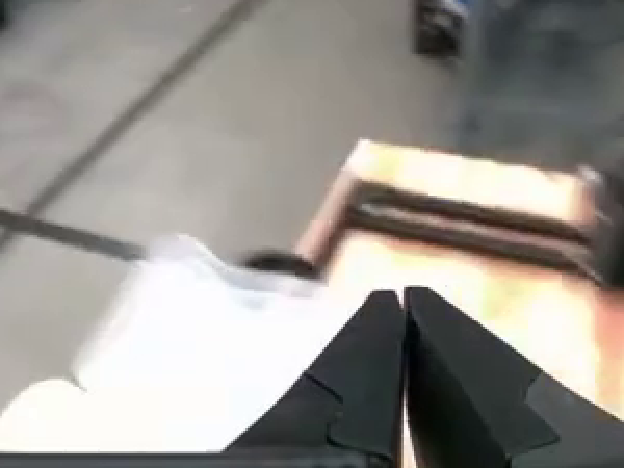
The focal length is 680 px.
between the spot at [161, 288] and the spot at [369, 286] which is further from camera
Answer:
the spot at [369, 286]
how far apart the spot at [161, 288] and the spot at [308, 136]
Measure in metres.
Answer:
1.99 m
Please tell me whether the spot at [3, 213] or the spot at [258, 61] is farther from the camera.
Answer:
the spot at [258, 61]
